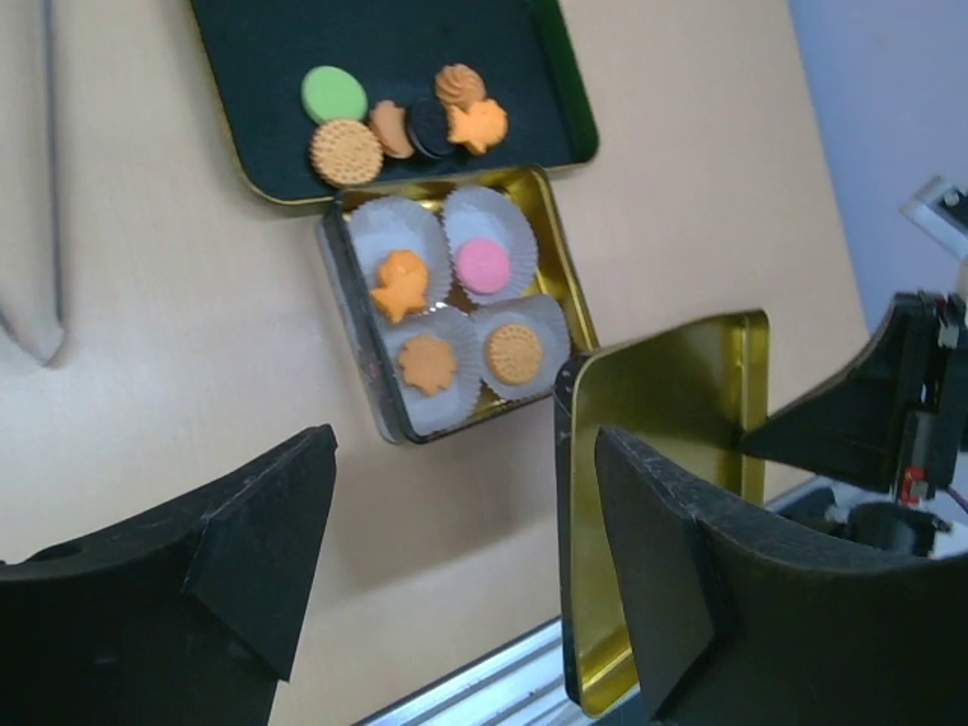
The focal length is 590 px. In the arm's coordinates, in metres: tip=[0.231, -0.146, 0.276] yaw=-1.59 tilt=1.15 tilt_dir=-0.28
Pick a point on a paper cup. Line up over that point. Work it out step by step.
Paper cup: pixel (536, 310)
Spot straight below the gripper: (272, 465)
Gap right in the picture ≈ 0.188 m
Gap up in the picture ≈ 0.122 m
Picture right, in the arm's axes = (cos(yaw), sin(yaw)) = (cos(-1.59), sin(-1.59)) = (-0.019, -1.000)
Picture up, in the arm's axes = (-sin(yaw), cos(yaw)) = (1.000, -0.019)
Move = gap right × picture right + gap up × picture up = 0.188 × (-0.019, -1.000) + 0.122 × (1.000, -0.019) = (0.118, -0.190) m
Goal = tip + move = (0.231, -0.146) + (0.118, -0.190) = (0.349, -0.336) m
Length of the move = √(0.118² + (-0.190)²) = 0.224 m
Lined up to begin with (within 0.02 m)? 0.224 ≥ 0.02, so no
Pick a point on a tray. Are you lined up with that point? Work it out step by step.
Tray: pixel (395, 44)
Spot straight below the gripper: (272, 465)
Gap right in the picture ≈ 0.068 m
Gap up in the picture ≈ 0.321 m
Picture right, in the arm's axes = (cos(yaw), sin(yaw)) = (cos(-1.59), sin(-1.59)) = (-0.019, -1.000)
Picture up, in the arm's axes = (-sin(yaw), cos(yaw)) = (1.000, -0.019)
Move = gap right × picture right + gap up × picture up = 0.068 × (-0.019, -1.000) + 0.321 × (1.000, -0.019) = (0.320, -0.074) m
Goal = tip + move = (0.231, -0.146) + (0.320, -0.074) = (0.551, -0.220) m
Length of the move = √(0.320² + (-0.074)²) = 0.328 m
Lined up (within 0.02 m)? 0.328 ≥ 0.02, so no
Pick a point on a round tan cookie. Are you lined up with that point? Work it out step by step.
Round tan cookie: pixel (516, 354)
Spot straight below the gripper: (272, 465)
Gap right in the picture ≈ 0.172 m
Gap up in the picture ≈ 0.085 m
Picture right, in the arm's axes = (cos(yaw), sin(yaw)) = (cos(-1.59), sin(-1.59)) = (-0.019, -1.000)
Picture up, in the arm's axes = (-sin(yaw), cos(yaw)) = (1.000, -0.019)
Move = gap right × picture right + gap up × picture up = 0.172 × (-0.019, -1.000) + 0.085 × (1.000, -0.019) = (0.082, -0.174) m
Goal = tip + move = (0.231, -0.146) + (0.082, -0.174) = (0.313, -0.320) m
Length of the move = √(0.082² + (-0.174)²) = 0.192 m
Lined up (within 0.02 m)? 0.192 ≥ 0.02, so no
